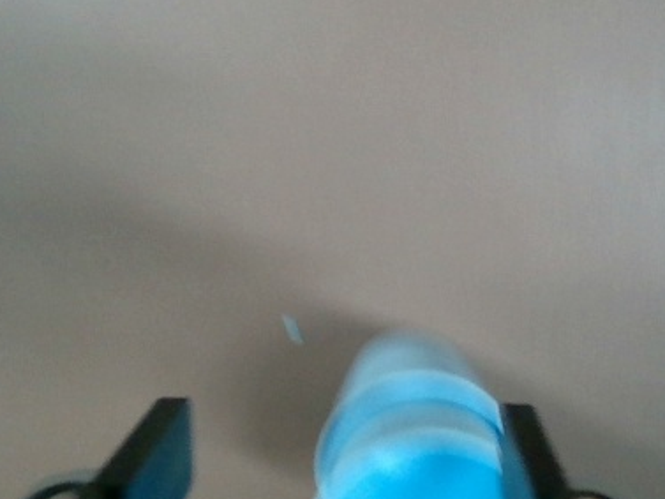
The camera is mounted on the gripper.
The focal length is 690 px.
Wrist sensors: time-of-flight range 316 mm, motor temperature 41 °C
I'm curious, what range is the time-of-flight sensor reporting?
316 mm
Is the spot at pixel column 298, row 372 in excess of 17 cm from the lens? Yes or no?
Yes.
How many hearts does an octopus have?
An octopus has three hearts.
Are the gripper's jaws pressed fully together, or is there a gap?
There is a gap, with the two jaws spread apart.
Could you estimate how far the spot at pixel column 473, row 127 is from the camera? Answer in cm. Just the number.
31.0
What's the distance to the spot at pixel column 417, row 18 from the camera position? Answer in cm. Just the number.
30.2
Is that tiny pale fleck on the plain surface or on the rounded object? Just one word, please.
Surface
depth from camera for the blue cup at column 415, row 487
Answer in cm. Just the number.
20.2
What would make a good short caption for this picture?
Blurry blue rounded object near a gripper
